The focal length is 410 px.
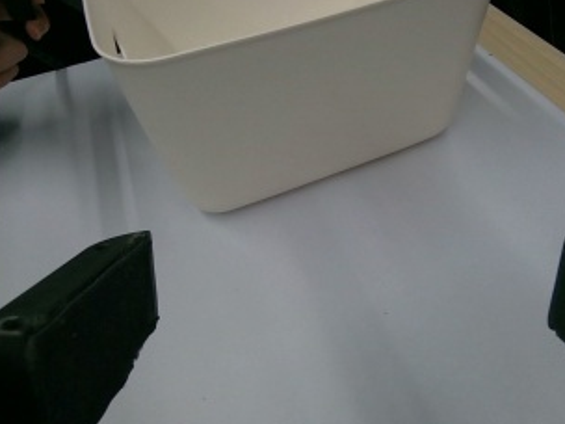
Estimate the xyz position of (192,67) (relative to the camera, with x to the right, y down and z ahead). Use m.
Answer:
(-0.046, -0.075, 0.213)

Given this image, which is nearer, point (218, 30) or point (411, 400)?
point (411, 400)

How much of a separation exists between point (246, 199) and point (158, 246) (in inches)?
3.02

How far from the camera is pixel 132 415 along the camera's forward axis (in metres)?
0.248

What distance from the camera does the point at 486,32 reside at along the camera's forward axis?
48.3 centimetres

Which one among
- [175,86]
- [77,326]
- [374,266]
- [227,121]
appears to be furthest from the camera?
[374,266]

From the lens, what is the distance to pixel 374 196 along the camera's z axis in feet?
1.066

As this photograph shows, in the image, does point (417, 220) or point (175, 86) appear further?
point (417, 220)

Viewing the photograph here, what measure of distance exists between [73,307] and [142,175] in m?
0.323

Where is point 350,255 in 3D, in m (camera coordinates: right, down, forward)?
(0.050, 0.032, 0.295)

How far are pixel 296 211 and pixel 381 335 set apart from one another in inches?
4.66

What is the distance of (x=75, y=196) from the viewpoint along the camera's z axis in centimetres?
36.4

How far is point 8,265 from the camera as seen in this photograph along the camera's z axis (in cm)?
32.8

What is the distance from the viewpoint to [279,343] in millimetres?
262

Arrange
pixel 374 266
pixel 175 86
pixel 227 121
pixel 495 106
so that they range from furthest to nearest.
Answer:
pixel 495 106
pixel 374 266
pixel 227 121
pixel 175 86

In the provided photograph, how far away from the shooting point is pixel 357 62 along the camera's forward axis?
9.69 inches

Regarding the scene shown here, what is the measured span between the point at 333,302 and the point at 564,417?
14.8cm

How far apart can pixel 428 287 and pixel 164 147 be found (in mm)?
198

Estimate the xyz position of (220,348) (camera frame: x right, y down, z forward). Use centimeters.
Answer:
(-4.0, 8.9, 26.5)

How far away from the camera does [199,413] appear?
0.243 m

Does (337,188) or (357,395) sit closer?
(357,395)

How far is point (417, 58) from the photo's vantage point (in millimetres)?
263

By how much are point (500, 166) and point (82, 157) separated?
377mm
